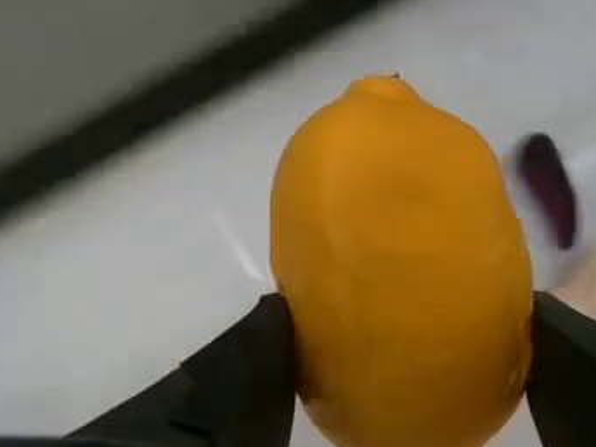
**Question:** The point at (534, 18) to the point at (356, 35), how far? Report lengths in metres.
**Answer:** 0.099 m

**Question:** For this image, determine the depth of the point at (319, 399). Report lengths in metres.
**Answer:** 0.093 m

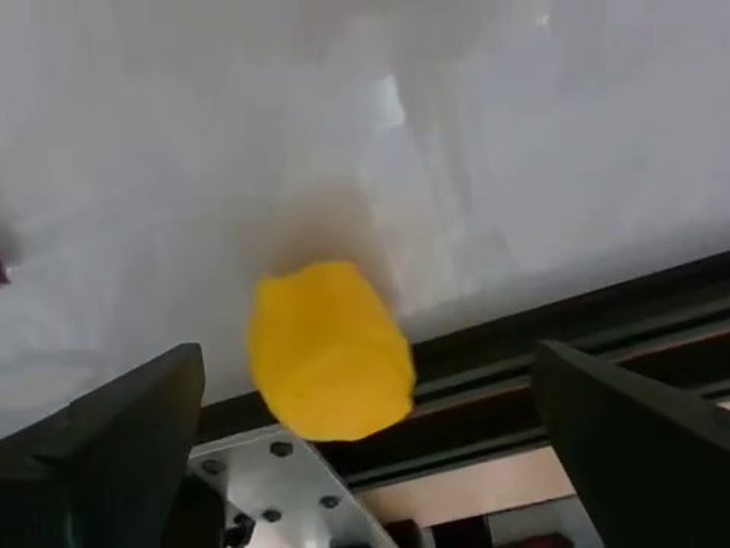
**Question:** The point at (377, 44) to the point at (126, 226), how far? Report lengths in metres.
**Answer:** 0.089 m

**Question:** For this image, determine the depth of the point at (266, 119). Report lengths in metres.
**Answer:** 0.129 m

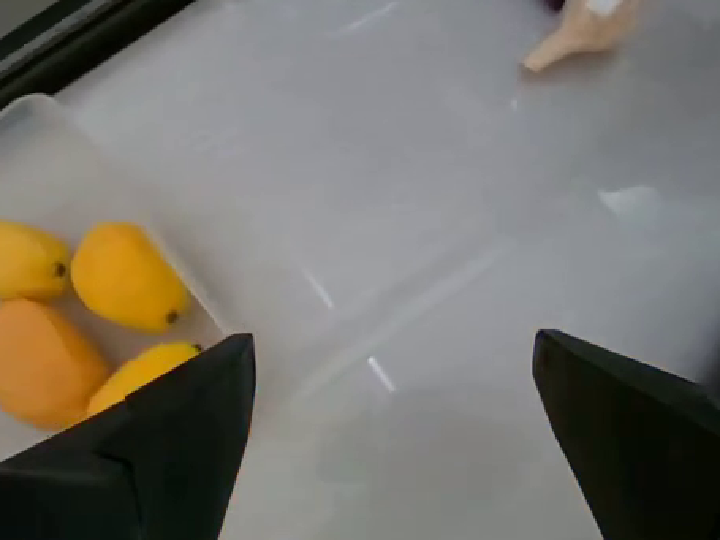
**Question:** The point at (217, 371) to the point at (515, 117), how far? Report lengths in metres.
**Answer:** 0.261 m

**Question:** For this image, determine the depth of the point at (217, 371). Report lengths in metres.
**Answer:** 0.084 m

